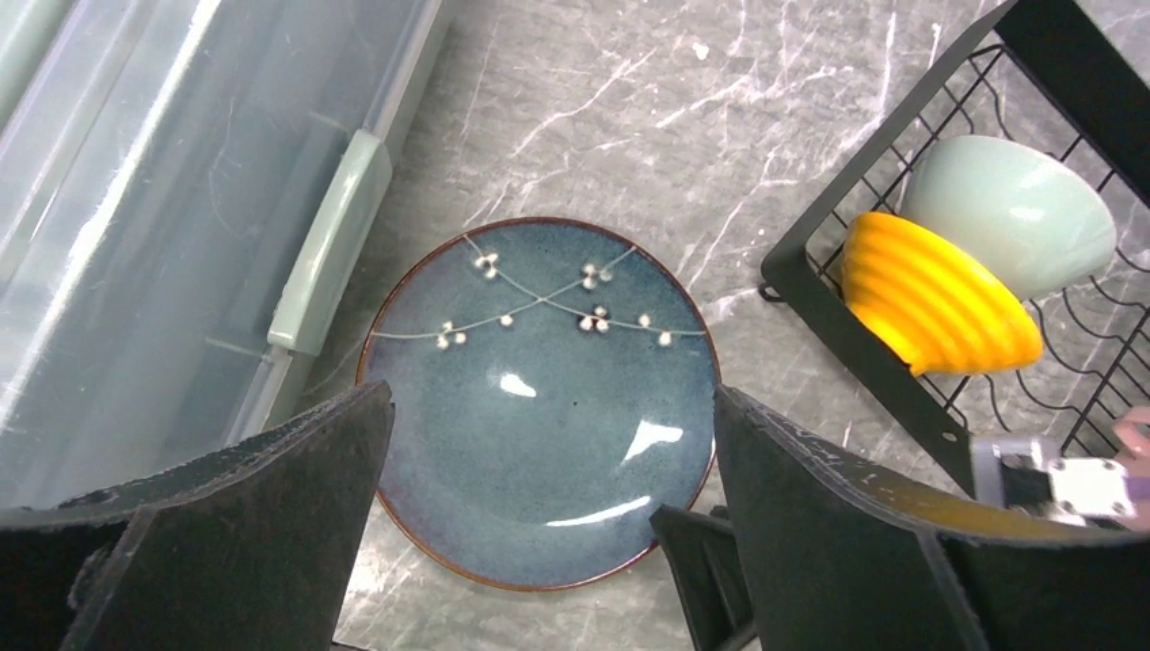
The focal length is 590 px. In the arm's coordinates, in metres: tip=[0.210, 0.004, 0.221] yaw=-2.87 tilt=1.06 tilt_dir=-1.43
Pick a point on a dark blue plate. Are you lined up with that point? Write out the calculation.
Dark blue plate: at (540, 351)
Where the gripper would land if it went straight down: (485, 412)
Offset right in the image: about 0.032 m
Offset up in the image: about 0.037 m
Image right, in the arm's axes = (cos(yaw), sin(yaw)) = (cos(-2.87), sin(-2.87)) = (-0.963, -0.268)
Image up, in the arm's axes = (-sin(yaw), cos(yaw)) = (0.268, -0.963)
Move = offset right * image right + offset up * image up = 0.032 * (-0.963, -0.268) + 0.037 * (0.268, -0.963) = (-0.021, -0.044) m
Goal = tip + move = (0.210, 0.004) + (-0.021, -0.044) = (0.189, -0.040) m
Length of the move = sqrt((-0.021)^2 + (-0.044)^2) = 0.049 m
Lined up (within 0.02 m)? 0.049 >= 0.02, so no
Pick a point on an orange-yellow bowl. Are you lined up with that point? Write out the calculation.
Orange-yellow bowl: at (928, 299)
Where the gripper would land if it went straight down: (485, 412)
Offset right in the image: about 0.222 m
Offset up in the image: about 0.060 m
Image right, in the arm's axes = (cos(yaw), sin(yaw)) = (cos(-2.87), sin(-2.87)) = (-0.963, -0.268)
Image up, in the arm's axes = (-sin(yaw), cos(yaw)) = (0.268, -0.963)
Move = offset right * image right + offset up * image up = 0.222 * (-0.963, -0.268) + 0.060 * (0.268, -0.963) = (-0.198, -0.117) m
Goal = tip + move = (0.210, 0.004) + (-0.198, -0.117) = (0.012, -0.113) m
Length of the move = sqrt((-0.198)^2 + (-0.117)^2) = 0.230 m
Lined up (within 0.02 m)? 0.230 >= 0.02, so no
